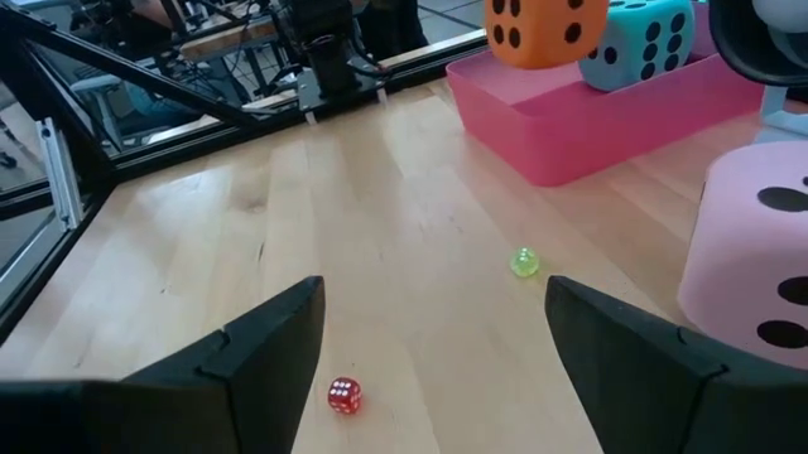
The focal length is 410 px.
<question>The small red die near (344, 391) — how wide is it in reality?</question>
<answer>18 mm</answer>
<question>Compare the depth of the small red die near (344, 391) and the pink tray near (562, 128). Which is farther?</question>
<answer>the pink tray</answer>
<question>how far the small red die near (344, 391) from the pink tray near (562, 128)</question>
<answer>243 mm</answer>
